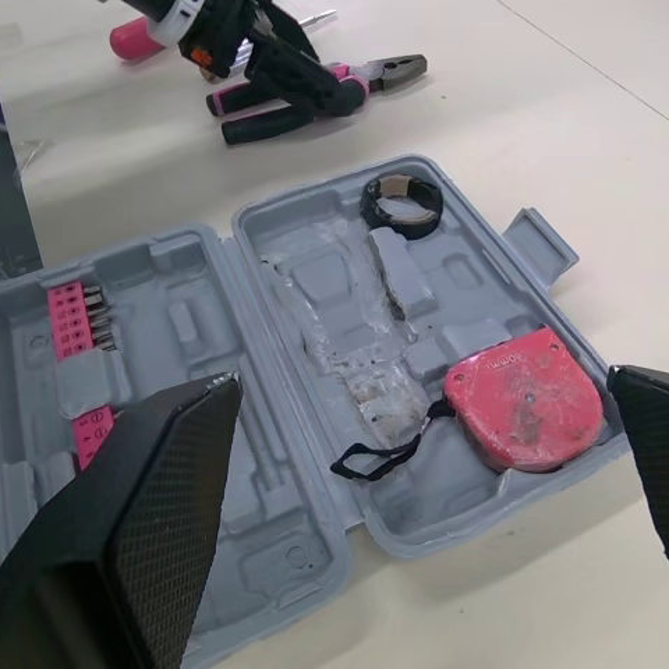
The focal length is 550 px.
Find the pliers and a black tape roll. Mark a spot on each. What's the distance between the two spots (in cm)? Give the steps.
Pliers: at (377, 75), depth ≈ 38.0 cm
Black tape roll: at (420, 191), depth ≈ 31.3 cm
Offset across the image ≈ 10.2 cm
Depth offset = 38.0 − 31.3 = 6.7 cm
Straight-line distance = √(offset across the image² + depth offset²) = √(10.2² + 6.7²) = 12.2 cm
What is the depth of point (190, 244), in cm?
27.9
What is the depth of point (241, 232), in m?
0.288
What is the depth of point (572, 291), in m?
0.289
